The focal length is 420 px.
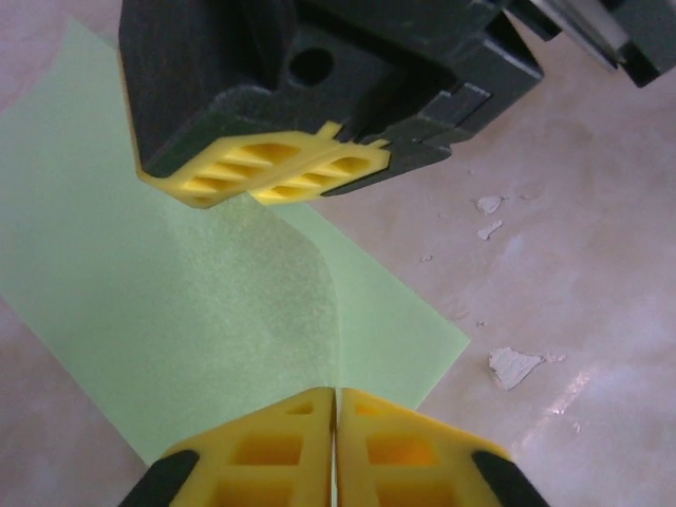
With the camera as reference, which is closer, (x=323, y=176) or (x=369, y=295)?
(x=323, y=176)

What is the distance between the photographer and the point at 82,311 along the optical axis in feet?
0.481

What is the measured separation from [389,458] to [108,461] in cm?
10.7

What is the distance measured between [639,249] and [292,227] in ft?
0.406

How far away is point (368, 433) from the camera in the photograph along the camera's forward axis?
2.77 inches

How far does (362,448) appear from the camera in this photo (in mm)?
66

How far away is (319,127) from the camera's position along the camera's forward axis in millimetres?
66

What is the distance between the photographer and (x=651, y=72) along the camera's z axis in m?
0.073

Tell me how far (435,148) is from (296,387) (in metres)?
0.091

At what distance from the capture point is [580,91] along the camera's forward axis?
6.41 inches

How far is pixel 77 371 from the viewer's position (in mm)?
141

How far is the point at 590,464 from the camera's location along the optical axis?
128mm

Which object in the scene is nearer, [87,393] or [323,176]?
[323,176]

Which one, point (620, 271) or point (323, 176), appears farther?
point (620, 271)

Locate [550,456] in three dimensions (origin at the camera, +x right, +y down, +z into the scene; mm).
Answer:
(69, 63, 129)

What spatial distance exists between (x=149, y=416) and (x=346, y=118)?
120 mm

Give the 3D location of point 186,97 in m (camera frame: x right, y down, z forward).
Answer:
(-0.021, -0.023, 0.059)
